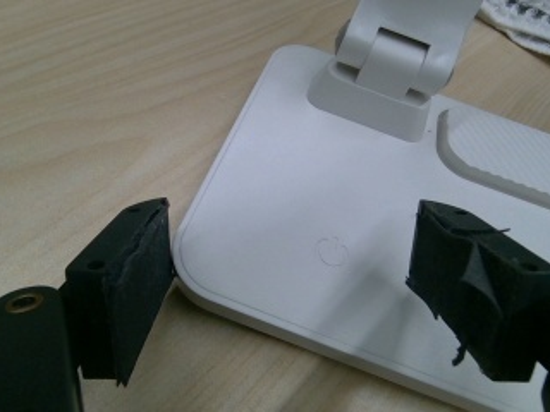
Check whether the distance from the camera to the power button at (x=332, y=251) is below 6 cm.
nope

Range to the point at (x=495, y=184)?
15 cm

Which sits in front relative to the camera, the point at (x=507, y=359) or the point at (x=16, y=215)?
the point at (x=507, y=359)

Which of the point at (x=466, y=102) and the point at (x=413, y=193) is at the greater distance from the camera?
the point at (x=466, y=102)

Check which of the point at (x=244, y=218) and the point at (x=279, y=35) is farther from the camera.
the point at (x=279, y=35)

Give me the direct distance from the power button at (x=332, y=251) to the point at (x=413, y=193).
4 cm

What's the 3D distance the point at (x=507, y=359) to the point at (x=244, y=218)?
6 cm

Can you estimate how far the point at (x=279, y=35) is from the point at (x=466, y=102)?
10 cm

